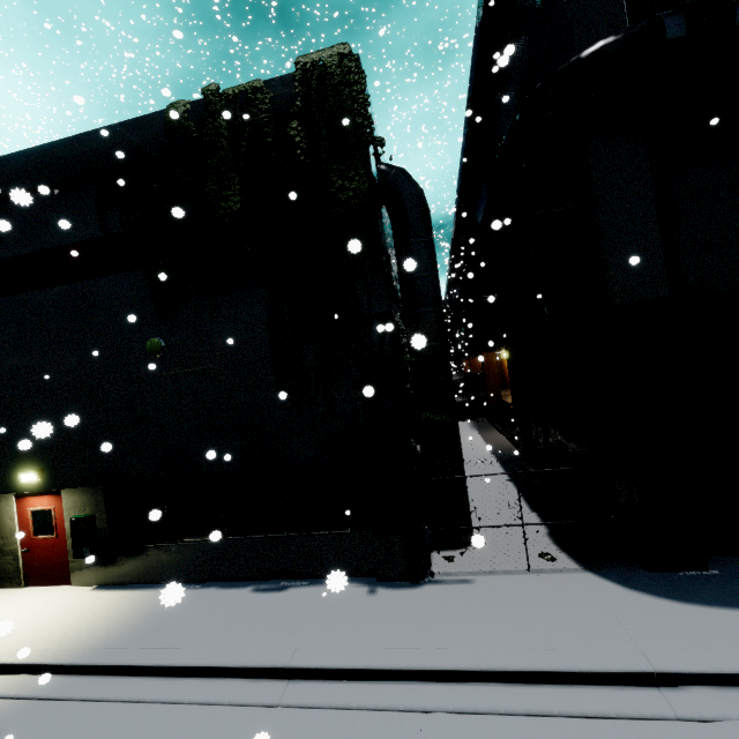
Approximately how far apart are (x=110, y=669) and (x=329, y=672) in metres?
3.82

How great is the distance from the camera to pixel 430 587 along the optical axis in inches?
283

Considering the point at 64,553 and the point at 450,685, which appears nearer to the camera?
the point at 450,685

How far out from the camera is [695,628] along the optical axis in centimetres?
533

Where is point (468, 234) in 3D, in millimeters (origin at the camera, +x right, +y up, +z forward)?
(7143, 9733, 26734)

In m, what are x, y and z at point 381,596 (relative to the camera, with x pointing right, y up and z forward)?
(0.23, -4.36, 7.10)

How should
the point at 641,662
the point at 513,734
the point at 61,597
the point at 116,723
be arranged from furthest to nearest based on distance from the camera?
the point at 61,597, the point at 116,723, the point at 641,662, the point at 513,734

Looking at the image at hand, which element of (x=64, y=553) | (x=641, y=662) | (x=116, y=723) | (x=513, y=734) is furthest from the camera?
(x=64, y=553)

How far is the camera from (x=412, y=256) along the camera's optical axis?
8734 mm

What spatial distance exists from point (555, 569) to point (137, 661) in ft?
25.0

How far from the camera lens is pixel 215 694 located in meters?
5.49

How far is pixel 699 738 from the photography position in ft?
13.5

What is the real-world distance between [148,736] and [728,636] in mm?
8065

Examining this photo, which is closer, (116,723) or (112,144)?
(116,723)

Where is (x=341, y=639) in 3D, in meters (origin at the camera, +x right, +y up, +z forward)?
(-0.46, -4.42, 6.05)

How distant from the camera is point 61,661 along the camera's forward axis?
6.36 metres

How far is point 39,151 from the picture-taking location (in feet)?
29.8

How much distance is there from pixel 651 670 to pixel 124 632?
8.66 m

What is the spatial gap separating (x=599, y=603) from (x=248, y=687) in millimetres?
5719

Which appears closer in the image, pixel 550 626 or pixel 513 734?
pixel 513 734

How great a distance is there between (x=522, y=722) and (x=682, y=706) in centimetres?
190

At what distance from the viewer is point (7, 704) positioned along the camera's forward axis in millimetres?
5918

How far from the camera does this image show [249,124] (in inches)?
317
